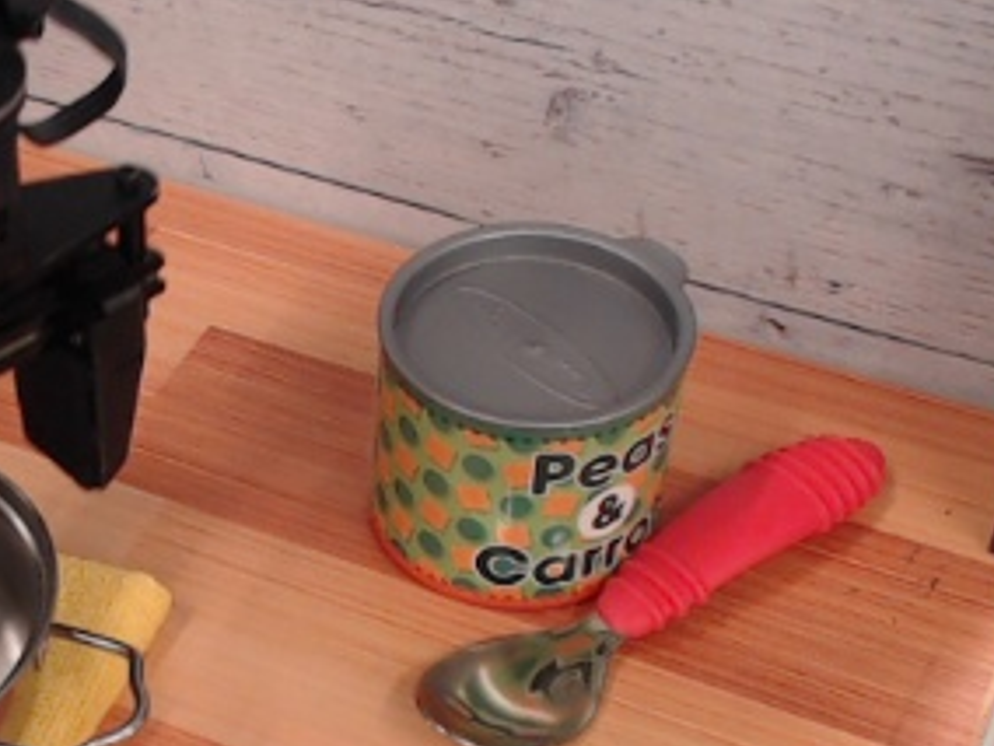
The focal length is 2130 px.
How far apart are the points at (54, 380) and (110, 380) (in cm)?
1.9
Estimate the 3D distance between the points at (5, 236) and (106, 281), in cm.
3.5
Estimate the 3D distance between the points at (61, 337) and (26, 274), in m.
0.029
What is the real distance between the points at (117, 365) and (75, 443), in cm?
2.8
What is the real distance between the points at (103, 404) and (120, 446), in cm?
1.6
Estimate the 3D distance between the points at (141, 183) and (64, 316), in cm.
3.2
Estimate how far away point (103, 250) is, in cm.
44.1
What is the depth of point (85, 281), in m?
0.439
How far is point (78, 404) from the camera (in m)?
0.459
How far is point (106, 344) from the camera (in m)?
0.442
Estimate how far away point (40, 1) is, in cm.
37.8
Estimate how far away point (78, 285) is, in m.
0.443
